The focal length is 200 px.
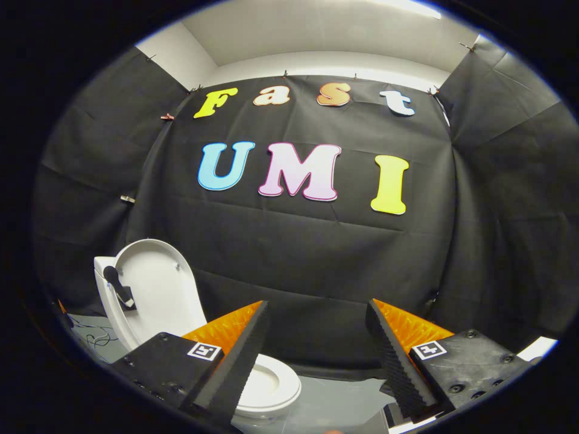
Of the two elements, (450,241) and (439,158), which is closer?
(450,241)

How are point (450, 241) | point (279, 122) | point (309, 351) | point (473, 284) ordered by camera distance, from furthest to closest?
point (279, 122) > point (309, 351) > point (450, 241) > point (473, 284)

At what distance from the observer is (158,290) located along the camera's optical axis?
0.498m

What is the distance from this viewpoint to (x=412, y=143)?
80.8 centimetres

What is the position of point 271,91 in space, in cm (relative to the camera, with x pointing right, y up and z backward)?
(-18.3, 109.5, -122.5)

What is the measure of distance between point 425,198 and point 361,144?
0.435 meters

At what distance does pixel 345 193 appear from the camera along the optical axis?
2.755 ft

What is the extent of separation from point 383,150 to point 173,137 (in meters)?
1.607

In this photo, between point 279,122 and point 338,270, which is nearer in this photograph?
point 338,270

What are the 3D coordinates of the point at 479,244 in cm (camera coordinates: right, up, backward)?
(72.4, -11.5, -49.0)

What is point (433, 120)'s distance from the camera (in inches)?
31.86

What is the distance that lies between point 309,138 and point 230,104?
2.853ft

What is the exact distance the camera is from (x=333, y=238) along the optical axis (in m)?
0.810

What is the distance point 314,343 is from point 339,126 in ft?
4.169

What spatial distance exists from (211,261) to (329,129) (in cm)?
100.7

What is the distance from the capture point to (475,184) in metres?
0.554

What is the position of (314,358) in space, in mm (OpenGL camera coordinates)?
(86, -781, -716)

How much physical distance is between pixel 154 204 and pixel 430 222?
5.508 ft

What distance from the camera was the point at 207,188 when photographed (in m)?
1.065

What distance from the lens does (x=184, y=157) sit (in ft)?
3.988

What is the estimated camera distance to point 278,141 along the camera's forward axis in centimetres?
103.1

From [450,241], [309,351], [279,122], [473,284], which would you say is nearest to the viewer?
[473,284]

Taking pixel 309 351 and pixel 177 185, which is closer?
pixel 309 351
